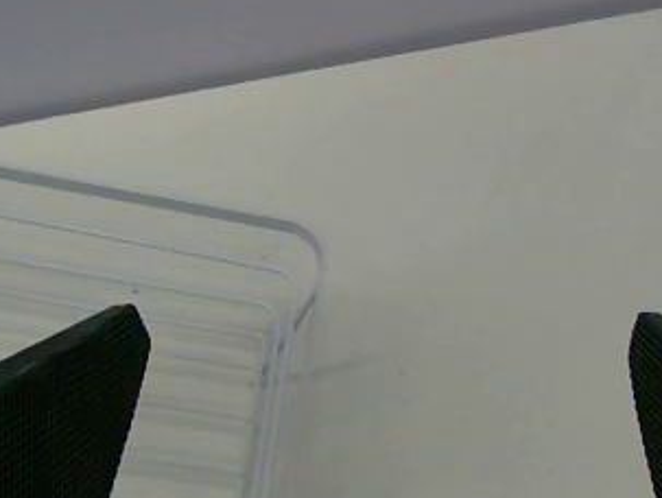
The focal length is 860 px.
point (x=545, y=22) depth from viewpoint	748 mm
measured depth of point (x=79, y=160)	565 mm
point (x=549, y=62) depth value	703 mm
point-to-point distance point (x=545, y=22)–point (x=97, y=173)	418 mm
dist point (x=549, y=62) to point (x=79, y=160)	384 mm
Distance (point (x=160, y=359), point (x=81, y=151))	158 mm
